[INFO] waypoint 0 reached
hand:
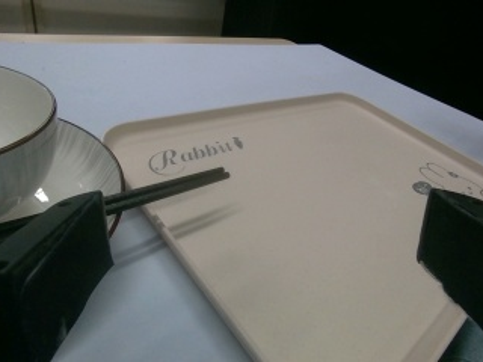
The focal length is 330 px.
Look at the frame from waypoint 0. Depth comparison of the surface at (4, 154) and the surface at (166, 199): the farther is the surface at (166, 199).
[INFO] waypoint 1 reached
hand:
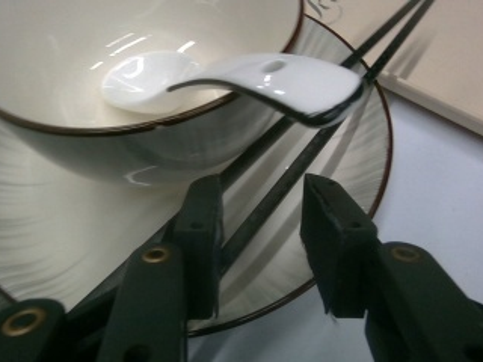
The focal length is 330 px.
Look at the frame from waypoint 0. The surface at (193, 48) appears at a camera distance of 20.4 in.
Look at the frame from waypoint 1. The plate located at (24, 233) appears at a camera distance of 5.3 in.
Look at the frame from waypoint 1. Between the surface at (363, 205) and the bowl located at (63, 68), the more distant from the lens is the bowl located at (63, 68).
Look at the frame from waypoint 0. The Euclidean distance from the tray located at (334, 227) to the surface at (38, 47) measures 15.6 in.
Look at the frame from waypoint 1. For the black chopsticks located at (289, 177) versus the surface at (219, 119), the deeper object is the black chopsticks located at (289, 177).
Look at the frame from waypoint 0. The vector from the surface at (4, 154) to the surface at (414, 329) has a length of 9.1 in.
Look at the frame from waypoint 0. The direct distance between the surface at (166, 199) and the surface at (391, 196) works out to 8.1 in.
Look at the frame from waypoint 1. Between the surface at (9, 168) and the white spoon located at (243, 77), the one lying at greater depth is the surface at (9, 168).
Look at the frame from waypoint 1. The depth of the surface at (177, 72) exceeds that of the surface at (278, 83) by 3.2 in.
